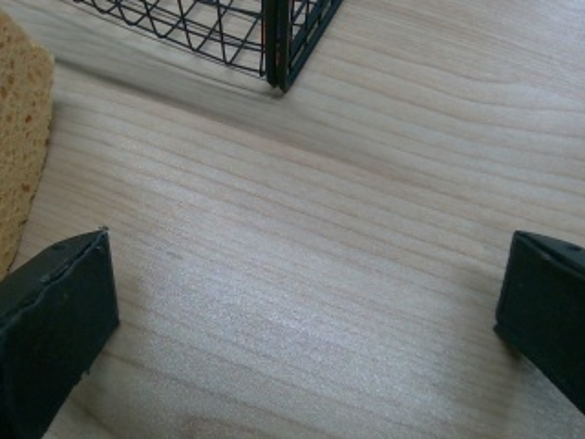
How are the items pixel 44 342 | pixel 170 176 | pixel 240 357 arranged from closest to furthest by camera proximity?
pixel 44 342
pixel 240 357
pixel 170 176

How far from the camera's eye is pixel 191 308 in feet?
0.322

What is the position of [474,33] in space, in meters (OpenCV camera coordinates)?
(0.065, -0.067, 0.145)

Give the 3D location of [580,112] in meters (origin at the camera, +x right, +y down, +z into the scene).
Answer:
(0.091, -0.034, 0.130)

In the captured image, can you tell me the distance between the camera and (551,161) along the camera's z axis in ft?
0.398

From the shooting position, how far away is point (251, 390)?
0.297 ft

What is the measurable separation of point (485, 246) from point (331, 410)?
5.9 centimetres

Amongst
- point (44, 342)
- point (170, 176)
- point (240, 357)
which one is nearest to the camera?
point (44, 342)

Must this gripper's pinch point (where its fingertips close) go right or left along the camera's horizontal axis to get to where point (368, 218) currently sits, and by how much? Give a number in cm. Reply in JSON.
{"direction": "right", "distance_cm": 1.8}

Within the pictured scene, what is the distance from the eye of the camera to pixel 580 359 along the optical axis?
69 millimetres

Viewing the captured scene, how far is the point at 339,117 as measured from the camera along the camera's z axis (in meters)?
0.126

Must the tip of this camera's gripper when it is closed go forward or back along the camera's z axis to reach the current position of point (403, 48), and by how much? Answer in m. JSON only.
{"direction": "forward", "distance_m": 0.028}

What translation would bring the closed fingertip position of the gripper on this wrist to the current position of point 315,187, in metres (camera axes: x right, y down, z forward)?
(0.004, -0.016, 0.002)

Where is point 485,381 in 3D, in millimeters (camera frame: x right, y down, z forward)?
(44, 37, 94)

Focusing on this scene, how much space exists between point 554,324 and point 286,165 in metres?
0.074

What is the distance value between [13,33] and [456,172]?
4.91 inches

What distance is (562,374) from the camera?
7.3 centimetres

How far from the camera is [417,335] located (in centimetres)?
9.8

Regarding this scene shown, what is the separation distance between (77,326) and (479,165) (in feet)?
0.367

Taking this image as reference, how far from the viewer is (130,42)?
0.138 m

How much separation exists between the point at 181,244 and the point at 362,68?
8.4cm

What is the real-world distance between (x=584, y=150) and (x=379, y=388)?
95mm

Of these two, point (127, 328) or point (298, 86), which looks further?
point (298, 86)

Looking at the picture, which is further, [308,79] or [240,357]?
[308,79]

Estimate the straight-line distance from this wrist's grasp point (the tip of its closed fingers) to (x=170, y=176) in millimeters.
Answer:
43

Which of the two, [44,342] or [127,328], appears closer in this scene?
[44,342]

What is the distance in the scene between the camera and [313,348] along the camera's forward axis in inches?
3.75
